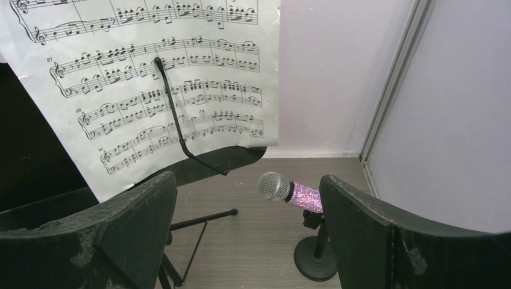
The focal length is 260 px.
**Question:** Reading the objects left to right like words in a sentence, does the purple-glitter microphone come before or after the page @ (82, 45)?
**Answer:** after

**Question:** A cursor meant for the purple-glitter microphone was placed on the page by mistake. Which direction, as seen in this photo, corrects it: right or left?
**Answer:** right

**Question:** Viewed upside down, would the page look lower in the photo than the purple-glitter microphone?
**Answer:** yes

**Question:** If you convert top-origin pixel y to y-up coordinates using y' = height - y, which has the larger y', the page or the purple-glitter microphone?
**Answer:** the page

